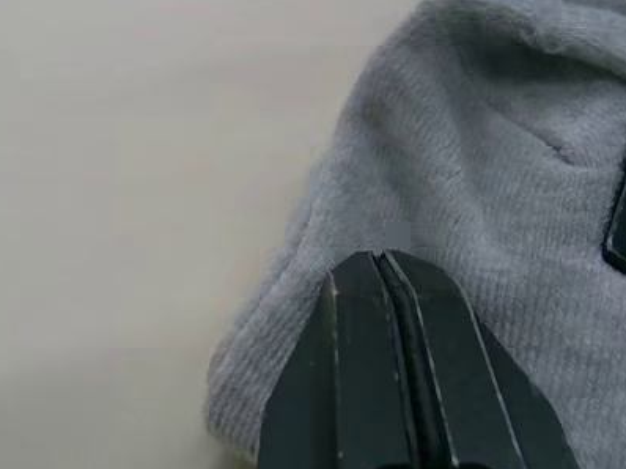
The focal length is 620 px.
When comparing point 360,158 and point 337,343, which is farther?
point 360,158

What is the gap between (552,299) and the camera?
0.091 meters

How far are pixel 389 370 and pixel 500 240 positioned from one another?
41 millimetres

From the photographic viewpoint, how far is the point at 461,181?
0.103 metres

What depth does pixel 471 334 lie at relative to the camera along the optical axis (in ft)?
0.232

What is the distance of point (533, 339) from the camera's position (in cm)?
8.7

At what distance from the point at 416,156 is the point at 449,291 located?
3.4 centimetres

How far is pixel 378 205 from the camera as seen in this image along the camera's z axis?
0.331ft

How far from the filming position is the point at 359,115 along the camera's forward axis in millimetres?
106

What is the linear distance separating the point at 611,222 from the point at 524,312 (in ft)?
0.077

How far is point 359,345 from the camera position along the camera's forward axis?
0.069m

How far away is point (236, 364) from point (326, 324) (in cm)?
2.2

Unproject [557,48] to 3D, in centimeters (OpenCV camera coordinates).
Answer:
(4.5, -3.4, 11.3)

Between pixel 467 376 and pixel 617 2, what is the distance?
10.7cm

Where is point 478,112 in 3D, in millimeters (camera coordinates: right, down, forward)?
(30, -22, 112)

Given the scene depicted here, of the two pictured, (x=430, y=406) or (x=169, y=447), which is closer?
(x=430, y=406)

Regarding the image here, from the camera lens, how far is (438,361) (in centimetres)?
6.6

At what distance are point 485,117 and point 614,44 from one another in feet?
0.096

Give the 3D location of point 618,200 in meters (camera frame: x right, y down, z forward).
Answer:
(0.050, -0.006, 0.101)

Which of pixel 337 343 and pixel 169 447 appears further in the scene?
pixel 169 447

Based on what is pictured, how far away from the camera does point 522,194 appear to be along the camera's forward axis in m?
0.104
